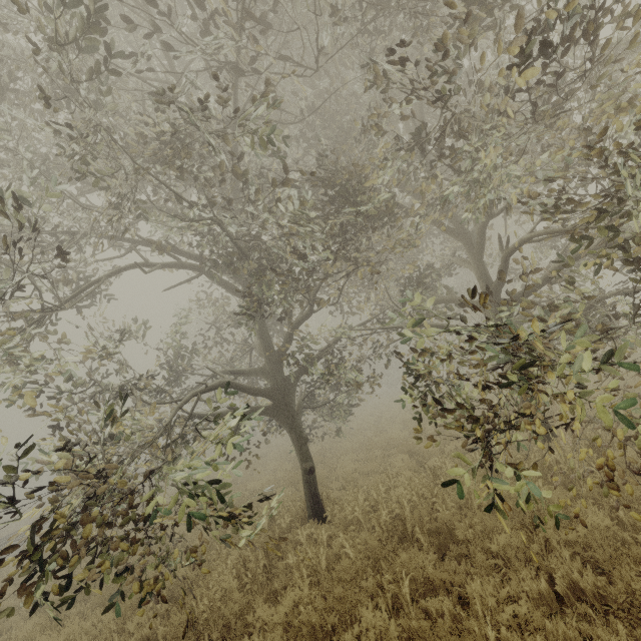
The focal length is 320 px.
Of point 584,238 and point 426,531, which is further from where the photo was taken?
point 426,531

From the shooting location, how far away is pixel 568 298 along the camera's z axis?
4773 millimetres

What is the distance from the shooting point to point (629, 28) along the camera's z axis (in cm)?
333

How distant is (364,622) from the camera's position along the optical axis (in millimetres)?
3975

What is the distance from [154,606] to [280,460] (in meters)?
10.9

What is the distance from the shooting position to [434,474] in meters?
7.70

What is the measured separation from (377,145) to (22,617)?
47.3 ft

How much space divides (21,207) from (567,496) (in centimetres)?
896

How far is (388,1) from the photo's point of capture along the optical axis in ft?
17.8

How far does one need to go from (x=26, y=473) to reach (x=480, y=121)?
639 cm

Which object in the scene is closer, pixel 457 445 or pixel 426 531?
pixel 426 531

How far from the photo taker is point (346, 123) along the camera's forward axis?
7.81m

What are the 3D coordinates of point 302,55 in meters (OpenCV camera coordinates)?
(-0.28, -4.21, 5.09)

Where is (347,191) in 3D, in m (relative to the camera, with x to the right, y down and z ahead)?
(0.51, -2.47, 6.15)

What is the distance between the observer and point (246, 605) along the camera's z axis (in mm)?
5340

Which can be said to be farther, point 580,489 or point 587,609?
point 580,489

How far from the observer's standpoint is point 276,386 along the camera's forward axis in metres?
8.52

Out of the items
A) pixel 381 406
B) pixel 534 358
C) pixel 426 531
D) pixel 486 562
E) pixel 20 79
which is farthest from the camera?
pixel 381 406

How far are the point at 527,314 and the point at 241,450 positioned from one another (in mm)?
4379

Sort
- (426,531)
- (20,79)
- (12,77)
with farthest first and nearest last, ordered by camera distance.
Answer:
(20,79) → (12,77) → (426,531)

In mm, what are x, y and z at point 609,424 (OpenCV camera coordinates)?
(2111, 757, 2342)

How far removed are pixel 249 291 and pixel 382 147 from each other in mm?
3704

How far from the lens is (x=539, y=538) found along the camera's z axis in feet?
14.3
